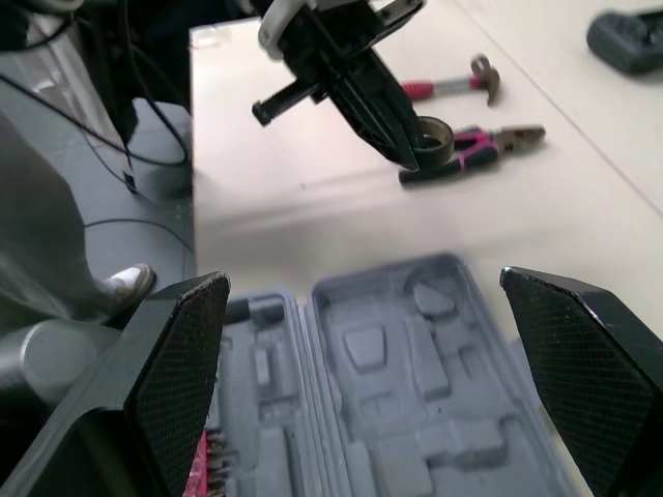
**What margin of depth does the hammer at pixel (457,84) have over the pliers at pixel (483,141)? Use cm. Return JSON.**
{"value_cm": 6.4}

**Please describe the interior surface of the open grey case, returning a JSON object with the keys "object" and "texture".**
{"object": "open grey case", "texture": "moulded with shaped recesses and raised sections"}

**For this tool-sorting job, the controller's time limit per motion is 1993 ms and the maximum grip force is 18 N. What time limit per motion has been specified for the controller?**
The specified time limit per motion is 1993 ms.

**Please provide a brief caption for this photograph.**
Robot workspace with tools and open case

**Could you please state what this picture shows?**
The picture shows a pale work surface with an open grey moulded tool case, a hammer and a pair of pliers, with a black robotic device reaching in from above and dark gripper jaws at the edges.

